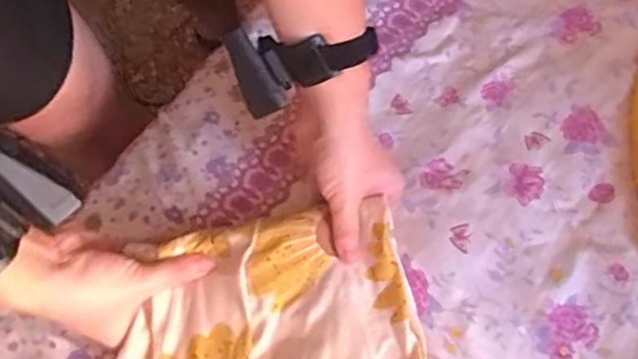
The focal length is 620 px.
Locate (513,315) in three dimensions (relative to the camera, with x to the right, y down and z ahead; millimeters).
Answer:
(172, 120, 530)

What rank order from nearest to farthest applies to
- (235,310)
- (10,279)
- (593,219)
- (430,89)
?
(10,279) → (235,310) → (593,219) → (430,89)

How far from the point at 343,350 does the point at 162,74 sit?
3.537ft

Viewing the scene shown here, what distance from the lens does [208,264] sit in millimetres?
530

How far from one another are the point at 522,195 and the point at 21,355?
1.501 ft

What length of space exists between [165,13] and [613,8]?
3.448ft

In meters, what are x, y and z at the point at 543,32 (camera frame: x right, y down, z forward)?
(0.249, -0.163, 0.655)

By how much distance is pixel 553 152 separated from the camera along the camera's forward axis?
58.9cm

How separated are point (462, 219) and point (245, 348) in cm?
21.8

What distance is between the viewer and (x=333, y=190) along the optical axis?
51.0 centimetres

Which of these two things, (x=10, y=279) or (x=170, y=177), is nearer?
(x=10, y=279)

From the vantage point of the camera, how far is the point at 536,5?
2.215 feet

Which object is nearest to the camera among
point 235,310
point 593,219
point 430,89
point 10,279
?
point 10,279

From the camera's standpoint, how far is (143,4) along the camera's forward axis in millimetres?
1450

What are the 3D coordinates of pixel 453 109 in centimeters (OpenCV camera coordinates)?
(13.9, -7.2, 62.2)

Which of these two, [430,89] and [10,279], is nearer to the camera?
[10,279]

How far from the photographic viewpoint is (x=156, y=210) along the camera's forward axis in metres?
0.600

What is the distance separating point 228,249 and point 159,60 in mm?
1012

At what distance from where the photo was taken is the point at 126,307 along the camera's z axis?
0.524 meters

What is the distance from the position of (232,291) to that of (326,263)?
0.077m

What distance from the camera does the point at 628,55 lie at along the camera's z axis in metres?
0.632

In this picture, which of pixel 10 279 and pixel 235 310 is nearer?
pixel 10 279

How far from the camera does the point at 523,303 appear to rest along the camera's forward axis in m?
0.530
